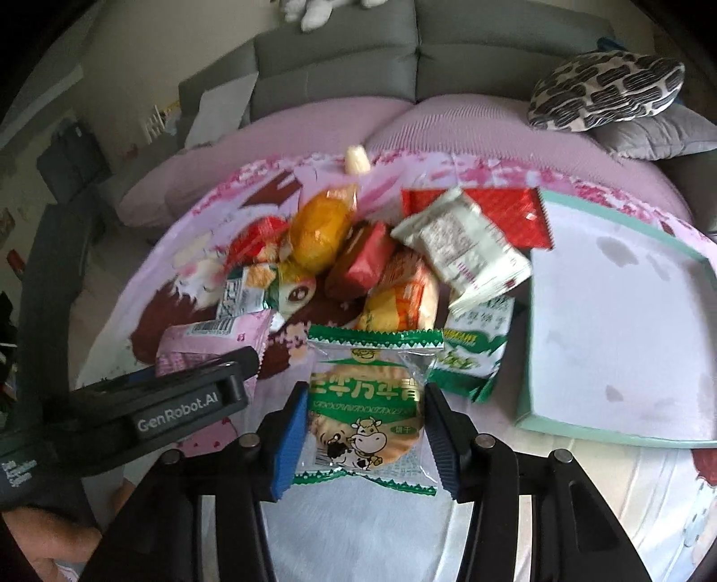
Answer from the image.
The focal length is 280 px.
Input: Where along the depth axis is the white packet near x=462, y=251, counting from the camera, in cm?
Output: 16.6 centimeters
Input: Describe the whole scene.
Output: Assorted snacks in red, orange, white, pink and green wrappers lie on a colourful printed cloth, beside a shallow white tray with a pale green rim. In the foreground, a black gripper has a clear and green packet between its jaws, and a black arm labelled GenRobot.AI is on the left. Behind them is a grey sofa with pink covers and several cushions.
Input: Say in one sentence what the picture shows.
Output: A black gripper holds a wrapped snack with a cartoon cow on it, in front of a pile of other packaged snacks on a cloth-covered surface.
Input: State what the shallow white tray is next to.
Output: The tray is to the right of the pile of wrapped snacks.
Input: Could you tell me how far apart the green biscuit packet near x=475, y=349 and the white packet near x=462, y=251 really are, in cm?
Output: 6.3 centimeters
